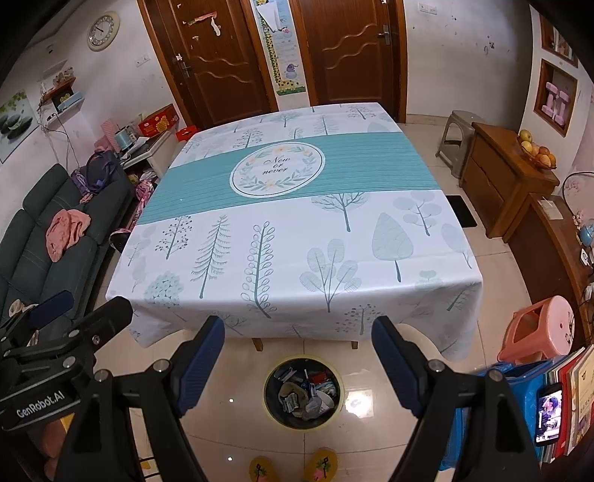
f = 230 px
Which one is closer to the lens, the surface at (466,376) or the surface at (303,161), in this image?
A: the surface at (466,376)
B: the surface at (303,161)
A
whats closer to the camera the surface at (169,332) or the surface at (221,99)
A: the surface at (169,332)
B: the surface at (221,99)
A
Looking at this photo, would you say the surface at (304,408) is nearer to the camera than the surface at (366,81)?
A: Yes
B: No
A
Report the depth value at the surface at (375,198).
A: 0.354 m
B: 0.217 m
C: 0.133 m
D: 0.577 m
A
